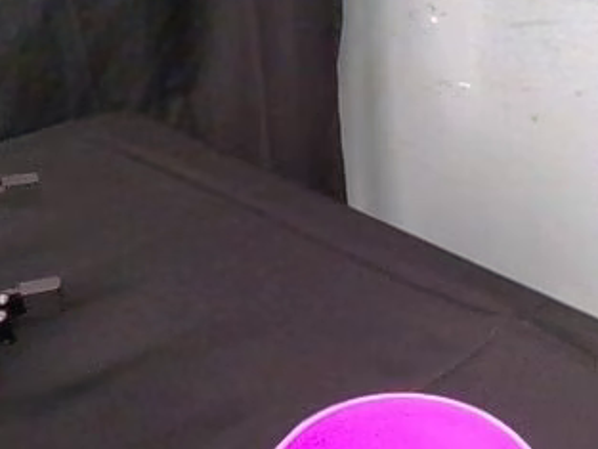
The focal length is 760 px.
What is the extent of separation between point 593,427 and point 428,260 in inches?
7.41

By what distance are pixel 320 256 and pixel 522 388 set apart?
194 mm

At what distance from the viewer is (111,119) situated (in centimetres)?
85.1

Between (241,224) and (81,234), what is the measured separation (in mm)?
128

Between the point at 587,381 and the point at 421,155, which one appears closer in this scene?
the point at 587,381

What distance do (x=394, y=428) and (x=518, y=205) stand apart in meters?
0.690

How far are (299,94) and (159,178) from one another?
248 millimetres

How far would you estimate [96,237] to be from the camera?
23.76 inches

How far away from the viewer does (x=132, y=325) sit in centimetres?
48.9

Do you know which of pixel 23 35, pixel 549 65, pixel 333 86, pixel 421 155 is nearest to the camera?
pixel 549 65

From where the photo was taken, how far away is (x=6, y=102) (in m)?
0.806

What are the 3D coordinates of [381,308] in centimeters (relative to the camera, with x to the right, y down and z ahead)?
(5.3, 5.4, 47.5)

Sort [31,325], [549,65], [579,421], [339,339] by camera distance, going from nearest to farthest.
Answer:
[579,421] < [339,339] < [31,325] < [549,65]

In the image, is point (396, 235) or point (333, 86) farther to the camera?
point (333, 86)

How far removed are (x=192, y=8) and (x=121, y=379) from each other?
1.755 ft

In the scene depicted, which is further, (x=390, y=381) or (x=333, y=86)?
(x=333, y=86)

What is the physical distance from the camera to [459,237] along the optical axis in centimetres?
91.7

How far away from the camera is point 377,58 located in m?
0.926

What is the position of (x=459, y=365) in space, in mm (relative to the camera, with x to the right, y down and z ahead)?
(91, 80, 416)

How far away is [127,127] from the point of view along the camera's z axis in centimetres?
82.3

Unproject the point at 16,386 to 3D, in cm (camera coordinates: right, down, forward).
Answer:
(-16.5, 9.5, 44.3)

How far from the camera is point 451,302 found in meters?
0.472

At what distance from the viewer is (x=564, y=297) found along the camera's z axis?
2.645 feet
